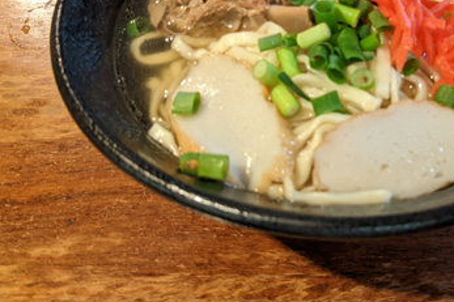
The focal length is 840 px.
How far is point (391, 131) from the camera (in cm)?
27.6
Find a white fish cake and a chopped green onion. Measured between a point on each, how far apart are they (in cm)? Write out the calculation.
White fish cake: pixel (399, 151), depth ~ 27.1 cm
Chopped green onion: pixel (204, 165), depth ~ 25.4 cm
Offset across the image ~ 6.0 cm
Depth offset = 27.1 - 25.4 = 1.7 cm
Total distance = sqrt(offset across the image**2 + depth offset**2) = sqrt(6.0**2 + 1.7**2) = 6.2 cm
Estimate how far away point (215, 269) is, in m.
0.266
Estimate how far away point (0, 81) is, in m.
0.320
